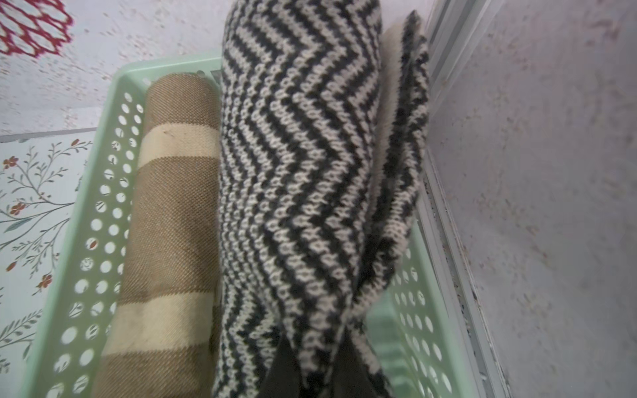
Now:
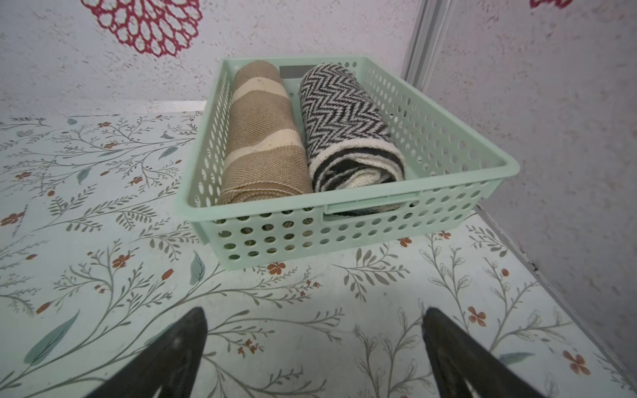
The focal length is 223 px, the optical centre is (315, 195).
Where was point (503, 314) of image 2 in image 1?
out of view
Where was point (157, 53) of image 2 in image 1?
[31, 52]
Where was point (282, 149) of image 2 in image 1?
[156, 359]
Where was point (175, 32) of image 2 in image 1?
[36, 20]
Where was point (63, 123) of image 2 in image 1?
out of view
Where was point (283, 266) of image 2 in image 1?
out of view
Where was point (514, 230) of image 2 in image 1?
[506, 357]
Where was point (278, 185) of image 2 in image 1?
out of view
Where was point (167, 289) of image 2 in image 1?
out of view
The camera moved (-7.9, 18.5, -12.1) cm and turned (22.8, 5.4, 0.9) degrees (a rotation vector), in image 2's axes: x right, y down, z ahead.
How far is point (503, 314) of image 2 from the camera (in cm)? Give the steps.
Match in image 1: out of view, so can't triangulate
Depth by eye ≈ 17.7 cm
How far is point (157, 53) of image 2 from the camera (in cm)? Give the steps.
Match in image 1: (31, 52)
Lens distortion: small, but non-square pixels can throw off triangulation
Depth by eye ≈ 38.1 cm
